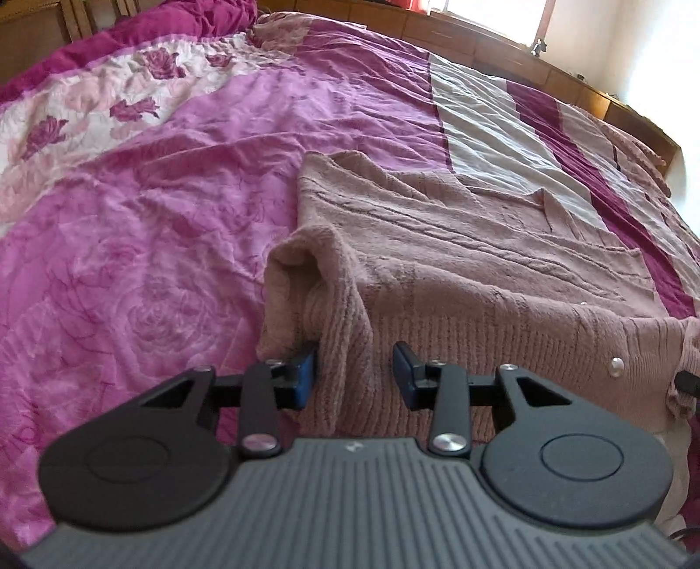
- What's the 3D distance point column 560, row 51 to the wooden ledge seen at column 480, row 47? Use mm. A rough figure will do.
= 1016
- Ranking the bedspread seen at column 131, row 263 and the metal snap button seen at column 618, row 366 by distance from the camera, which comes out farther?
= bedspread
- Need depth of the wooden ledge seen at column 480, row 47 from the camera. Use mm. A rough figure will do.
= 1844
